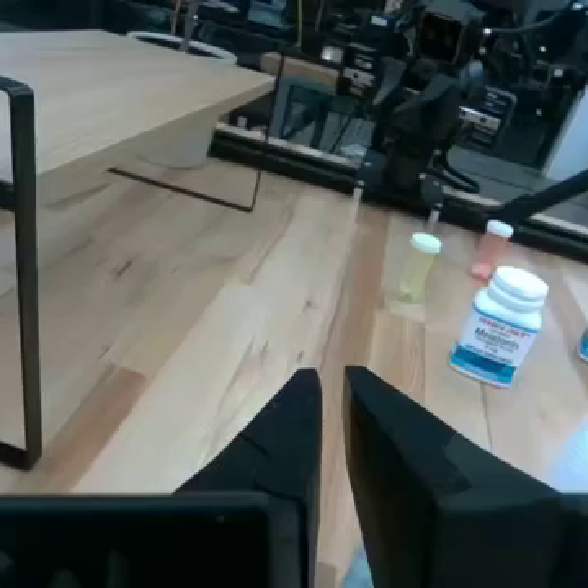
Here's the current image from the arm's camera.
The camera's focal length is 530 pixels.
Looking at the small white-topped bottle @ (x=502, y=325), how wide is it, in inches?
around 1.8 inches

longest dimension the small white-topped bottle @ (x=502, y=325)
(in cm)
around 8.8 centimeters

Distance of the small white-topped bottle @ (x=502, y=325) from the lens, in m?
around 0.385 meters

